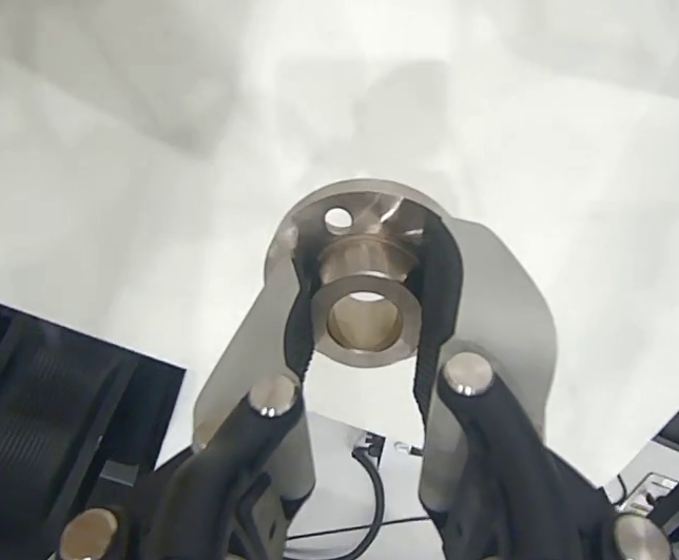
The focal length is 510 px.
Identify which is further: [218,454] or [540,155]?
[540,155]

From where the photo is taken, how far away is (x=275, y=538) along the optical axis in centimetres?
8.6

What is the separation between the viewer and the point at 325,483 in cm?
112.5

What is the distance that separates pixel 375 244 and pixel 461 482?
0.184 feet

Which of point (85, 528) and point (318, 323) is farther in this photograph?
point (318, 323)

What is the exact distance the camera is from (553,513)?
0.067 meters

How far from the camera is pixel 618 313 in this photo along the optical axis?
237 millimetres

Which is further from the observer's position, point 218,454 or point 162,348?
point 162,348

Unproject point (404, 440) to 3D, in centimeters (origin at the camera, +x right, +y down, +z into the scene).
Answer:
(3.6, 9.2, 29.0)

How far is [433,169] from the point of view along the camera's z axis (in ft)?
0.699

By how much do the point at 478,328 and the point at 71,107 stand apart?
201 millimetres

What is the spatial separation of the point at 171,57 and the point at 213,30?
2.1cm

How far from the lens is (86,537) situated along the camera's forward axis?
0.245ft

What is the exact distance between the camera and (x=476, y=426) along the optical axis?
7.8 cm

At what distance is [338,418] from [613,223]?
17.6 cm

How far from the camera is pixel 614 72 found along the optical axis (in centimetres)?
18.7

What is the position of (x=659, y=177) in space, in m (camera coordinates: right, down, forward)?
(0.138, -0.044, 0.204)

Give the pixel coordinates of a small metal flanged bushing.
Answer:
(360, 261)
